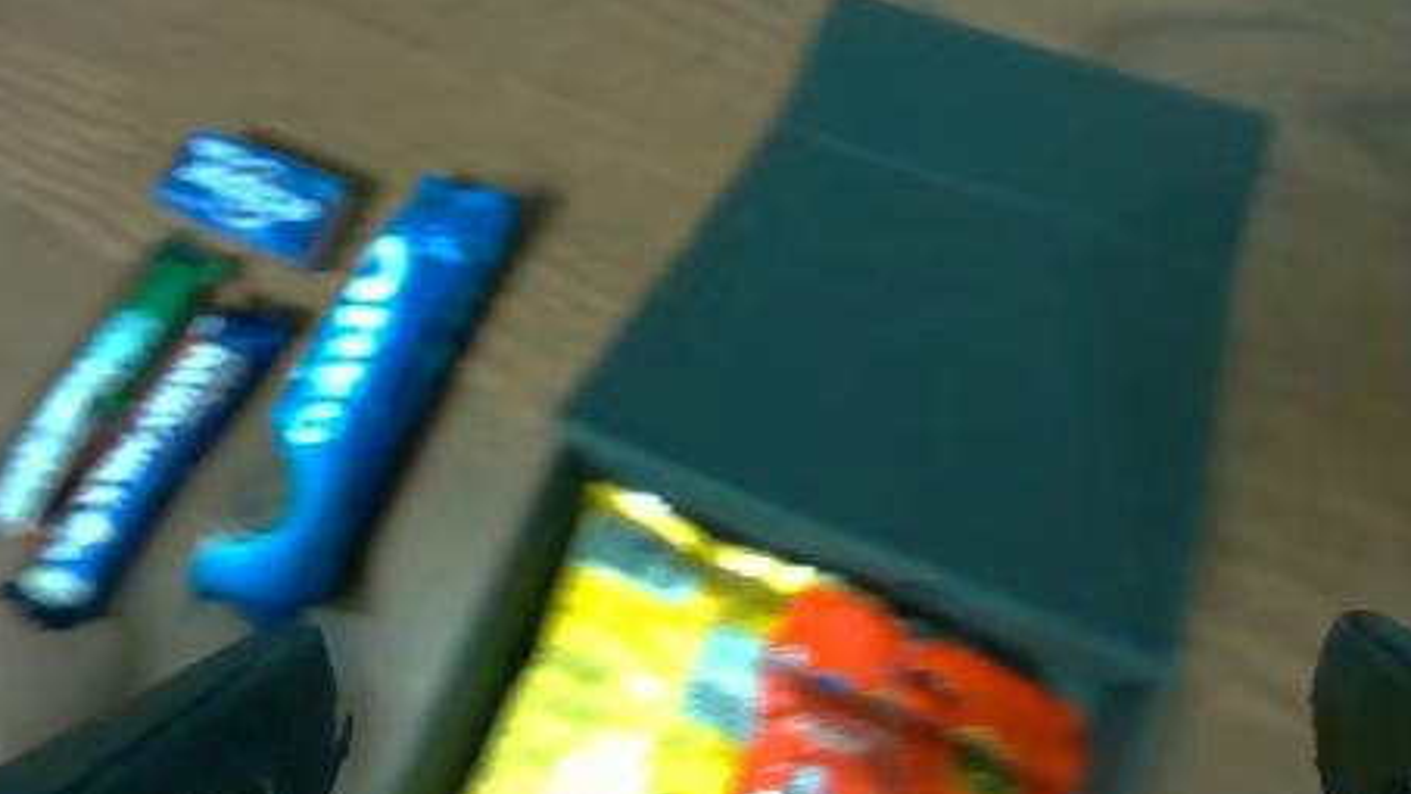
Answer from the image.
Question: Which way could the blue Oreo packet at <241, 188> slide in the image and risk hitting the yellow packet at <602, 783>, right or left?
Answer: Right.

Question: If this photo were rotated 90 degrees counterclockwise, would the yellow packet at <602, 783> be below or above the blue Oreo packet at <241, 188>?
Answer: Above.

